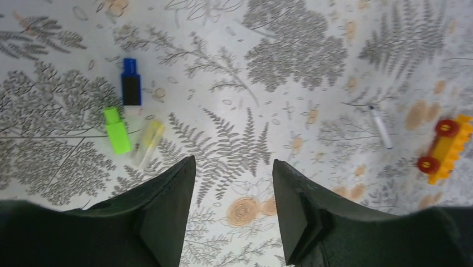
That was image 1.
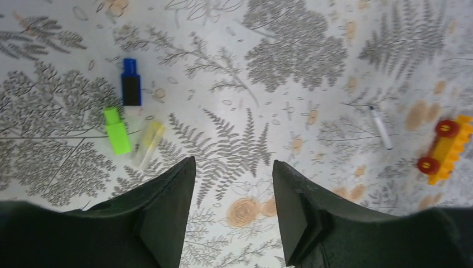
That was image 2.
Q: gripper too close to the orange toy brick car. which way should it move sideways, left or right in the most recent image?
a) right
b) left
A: b
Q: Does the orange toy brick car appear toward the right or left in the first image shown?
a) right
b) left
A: a
